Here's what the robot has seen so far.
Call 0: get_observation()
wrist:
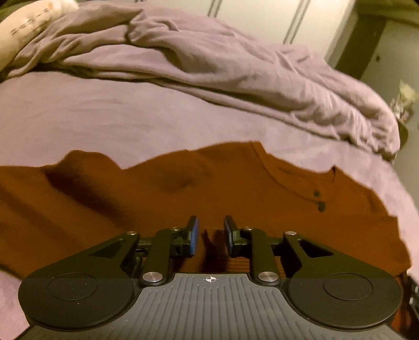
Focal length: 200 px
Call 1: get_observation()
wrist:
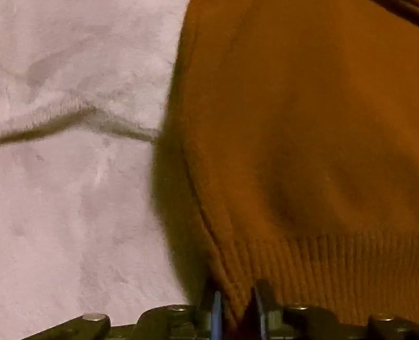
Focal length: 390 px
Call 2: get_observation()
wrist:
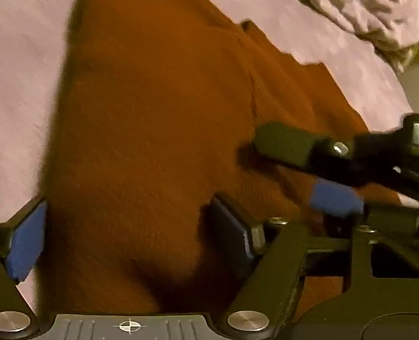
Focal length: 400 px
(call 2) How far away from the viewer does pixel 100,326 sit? Looks like 2.5 inches.
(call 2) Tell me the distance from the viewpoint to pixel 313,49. Roughly 19.5 inches from the viewpoint.
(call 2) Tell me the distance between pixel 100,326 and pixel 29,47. Somewhere around 7.3 inches.
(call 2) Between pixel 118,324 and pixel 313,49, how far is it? Looks like 19.3 inches.
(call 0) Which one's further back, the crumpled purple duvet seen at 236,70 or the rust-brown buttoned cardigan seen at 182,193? My answer is the crumpled purple duvet.
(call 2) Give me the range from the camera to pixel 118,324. Maybe 2.6 inches.
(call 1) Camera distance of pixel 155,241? It's roughly 6.7 inches from the lens.
